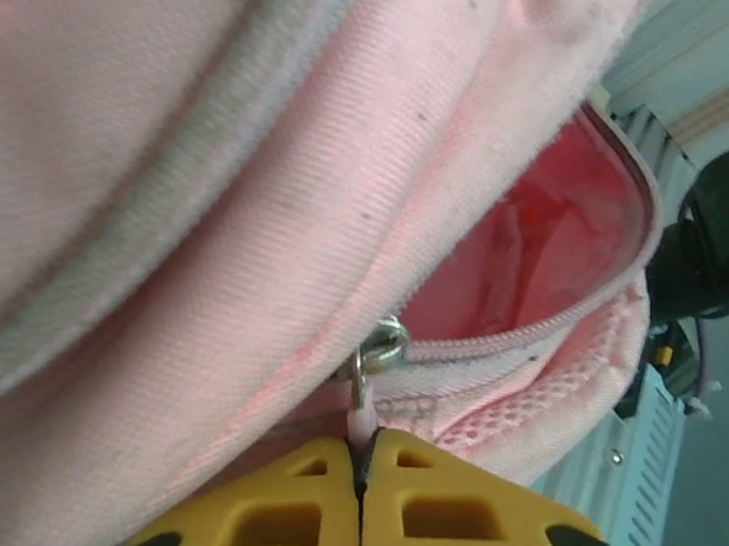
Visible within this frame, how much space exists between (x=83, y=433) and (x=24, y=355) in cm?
1.1

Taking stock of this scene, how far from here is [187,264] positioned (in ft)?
0.21

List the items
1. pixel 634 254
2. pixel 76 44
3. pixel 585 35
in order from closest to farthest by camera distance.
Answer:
pixel 76 44 < pixel 585 35 < pixel 634 254

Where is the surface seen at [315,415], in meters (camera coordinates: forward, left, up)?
(0.092, 0.008, -0.023)

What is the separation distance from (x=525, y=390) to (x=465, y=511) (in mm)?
50

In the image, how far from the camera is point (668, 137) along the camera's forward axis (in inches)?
24.76

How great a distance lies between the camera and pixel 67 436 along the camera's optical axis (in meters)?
0.06

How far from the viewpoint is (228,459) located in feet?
0.24

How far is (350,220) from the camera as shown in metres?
0.07

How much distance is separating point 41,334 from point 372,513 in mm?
43

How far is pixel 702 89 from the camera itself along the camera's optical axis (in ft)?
1.98

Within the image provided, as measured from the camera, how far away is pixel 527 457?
0.11m

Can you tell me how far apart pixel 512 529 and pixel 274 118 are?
0.05 m

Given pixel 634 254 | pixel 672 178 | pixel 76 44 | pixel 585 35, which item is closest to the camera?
pixel 76 44

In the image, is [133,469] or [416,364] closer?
[133,469]

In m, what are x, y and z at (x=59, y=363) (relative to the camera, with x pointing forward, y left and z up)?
(0.066, 0.036, -0.011)

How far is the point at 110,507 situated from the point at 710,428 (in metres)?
0.47

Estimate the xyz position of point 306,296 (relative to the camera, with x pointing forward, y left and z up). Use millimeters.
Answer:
(65, 7, -3)

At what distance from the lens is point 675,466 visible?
0.38m

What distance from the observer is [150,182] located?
0.197 ft

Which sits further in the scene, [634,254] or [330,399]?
[634,254]

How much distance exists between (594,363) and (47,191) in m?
0.11

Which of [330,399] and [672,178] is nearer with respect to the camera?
[330,399]
